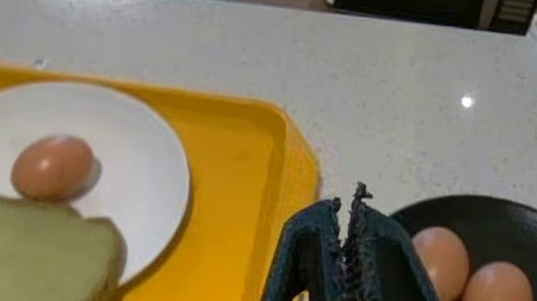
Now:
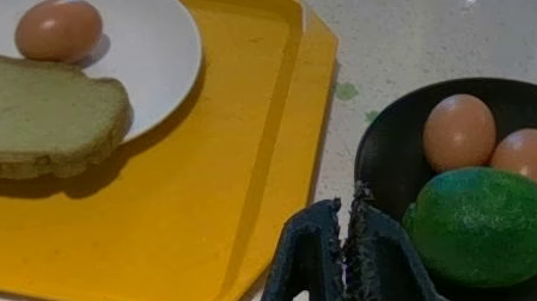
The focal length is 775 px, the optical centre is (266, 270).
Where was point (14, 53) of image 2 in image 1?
[12, 192]
